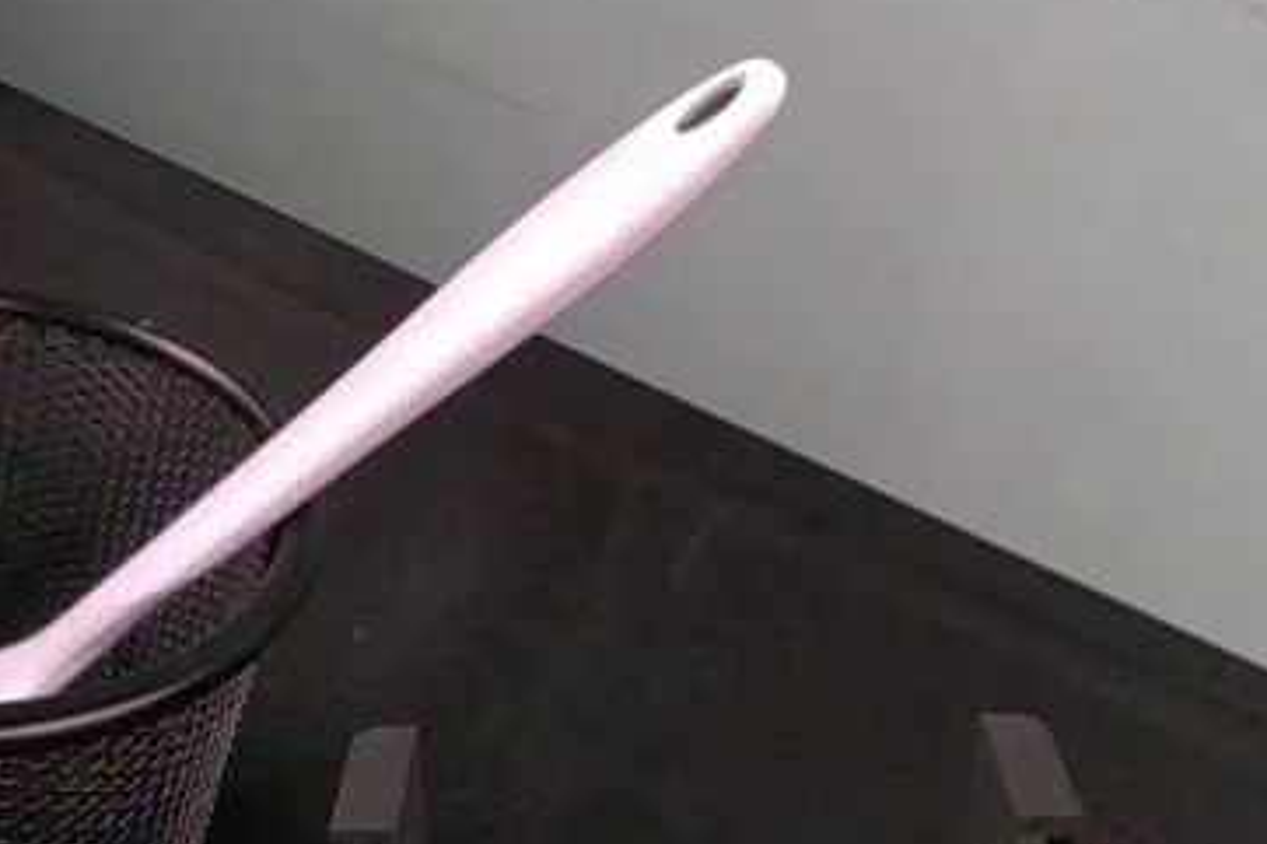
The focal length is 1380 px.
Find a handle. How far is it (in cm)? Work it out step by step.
Pixel: (649, 176)
Edge pixels: (13, 687), (781, 73)
Apparent size = sqrt((781 - 13)^2 + (687 - 73)^2) = 983 px
Physical size ≈ 13.6 cm
Depth = focal length * physical size / apparent size = 1380 * 13.6 / 983 = 19.1 cm
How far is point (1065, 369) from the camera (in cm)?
73.0
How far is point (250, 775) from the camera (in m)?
0.288
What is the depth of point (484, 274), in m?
0.183
